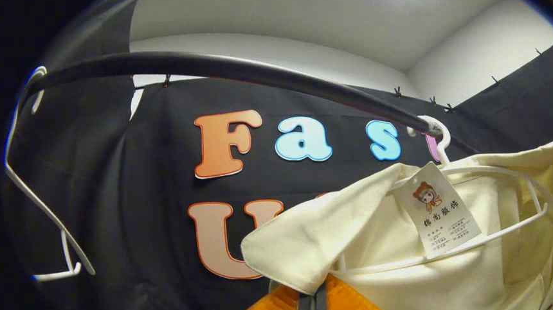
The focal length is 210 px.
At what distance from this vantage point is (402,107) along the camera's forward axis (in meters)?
1.05

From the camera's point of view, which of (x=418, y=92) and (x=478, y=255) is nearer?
(x=478, y=255)

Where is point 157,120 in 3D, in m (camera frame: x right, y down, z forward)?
(-0.542, -0.187, 0.807)

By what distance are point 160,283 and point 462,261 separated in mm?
858

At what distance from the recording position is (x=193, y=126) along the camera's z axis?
79.2 cm

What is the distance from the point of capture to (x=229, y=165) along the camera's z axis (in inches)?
28.71

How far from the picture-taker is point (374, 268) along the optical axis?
0.15m

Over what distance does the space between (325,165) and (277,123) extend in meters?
0.28

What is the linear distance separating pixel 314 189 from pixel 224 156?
35.6 centimetres

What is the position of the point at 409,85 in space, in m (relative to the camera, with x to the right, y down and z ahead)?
(1.700, -1.125, 2.181)

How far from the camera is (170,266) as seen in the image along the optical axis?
1.919ft

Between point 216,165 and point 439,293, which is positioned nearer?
point 439,293

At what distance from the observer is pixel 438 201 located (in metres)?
0.16

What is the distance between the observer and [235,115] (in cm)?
82.0

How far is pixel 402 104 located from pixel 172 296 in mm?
1605

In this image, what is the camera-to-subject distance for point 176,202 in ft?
2.23

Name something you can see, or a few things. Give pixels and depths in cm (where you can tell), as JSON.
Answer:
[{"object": "black rail", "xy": [235, 69], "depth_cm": 11.8}, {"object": "cream cloth jacket", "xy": [480, 277]}, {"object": "white wire hanger", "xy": [503, 231]}]

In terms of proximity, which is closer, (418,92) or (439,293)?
(439,293)
